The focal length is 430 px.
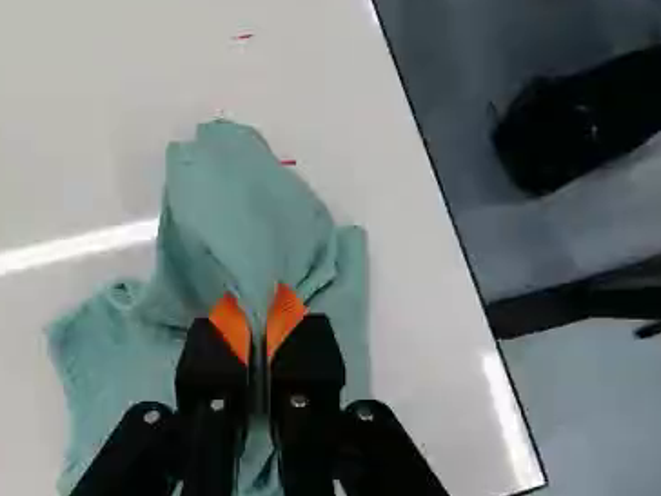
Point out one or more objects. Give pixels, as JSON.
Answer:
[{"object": "green towel", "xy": [256, 211]}]

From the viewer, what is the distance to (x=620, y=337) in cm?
114.8

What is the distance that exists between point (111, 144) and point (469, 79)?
3.642ft

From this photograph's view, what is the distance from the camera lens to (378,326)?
0.264 m

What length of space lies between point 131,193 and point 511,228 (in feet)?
3.437

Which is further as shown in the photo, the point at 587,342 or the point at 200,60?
the point at 587,342

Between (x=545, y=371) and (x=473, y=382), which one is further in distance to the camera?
(x=545, y=371)

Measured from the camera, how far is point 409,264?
275 millimetres

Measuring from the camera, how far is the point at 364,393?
0.250 meters

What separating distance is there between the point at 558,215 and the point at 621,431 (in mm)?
509

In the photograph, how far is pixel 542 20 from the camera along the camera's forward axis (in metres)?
1.239

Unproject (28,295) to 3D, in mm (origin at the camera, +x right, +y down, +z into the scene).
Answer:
(-176, 28, 228)

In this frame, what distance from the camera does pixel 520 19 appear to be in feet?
4.023

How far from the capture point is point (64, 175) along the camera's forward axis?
24.2 centimetres

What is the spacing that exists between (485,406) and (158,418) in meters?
0.206

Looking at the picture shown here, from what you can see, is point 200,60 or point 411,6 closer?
point 200,60

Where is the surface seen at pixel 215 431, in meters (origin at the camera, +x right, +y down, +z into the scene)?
(-0.031, 0.050, 0.117)

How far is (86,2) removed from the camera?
0.849ft
